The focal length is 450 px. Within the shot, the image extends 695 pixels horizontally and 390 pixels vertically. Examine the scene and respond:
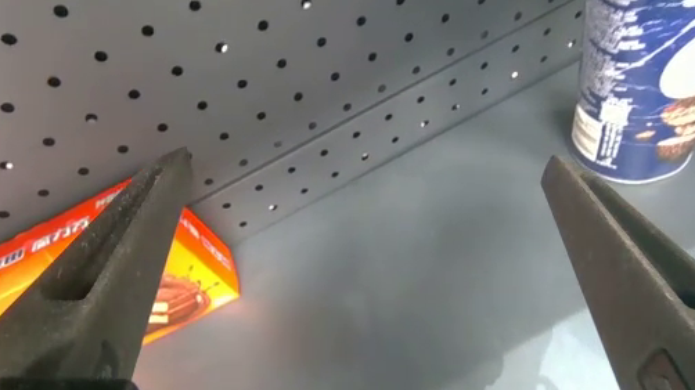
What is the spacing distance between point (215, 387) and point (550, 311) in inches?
7.66

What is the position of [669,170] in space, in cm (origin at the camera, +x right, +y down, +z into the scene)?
(18.8, -1.4, 27.0)

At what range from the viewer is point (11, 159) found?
0.697ft

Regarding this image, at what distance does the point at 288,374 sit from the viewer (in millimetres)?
260

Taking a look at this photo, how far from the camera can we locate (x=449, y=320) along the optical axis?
25.7cm

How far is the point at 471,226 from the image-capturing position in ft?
0.944

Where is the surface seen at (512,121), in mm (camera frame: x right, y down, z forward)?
(117, -53, 327)

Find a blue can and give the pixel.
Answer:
(663,64)

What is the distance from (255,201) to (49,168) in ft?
0.397

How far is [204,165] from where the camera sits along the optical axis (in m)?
0.265

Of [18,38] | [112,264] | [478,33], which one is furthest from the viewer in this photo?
[478,33]

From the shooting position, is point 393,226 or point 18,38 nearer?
point 18,38

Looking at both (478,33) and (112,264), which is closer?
(112,264)

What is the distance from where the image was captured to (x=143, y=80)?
215mm

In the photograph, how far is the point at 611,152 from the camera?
0.263m

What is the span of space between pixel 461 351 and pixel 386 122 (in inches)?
5.91

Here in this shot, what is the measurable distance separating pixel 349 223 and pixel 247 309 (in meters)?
0.087

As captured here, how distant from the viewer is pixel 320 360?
0.261m
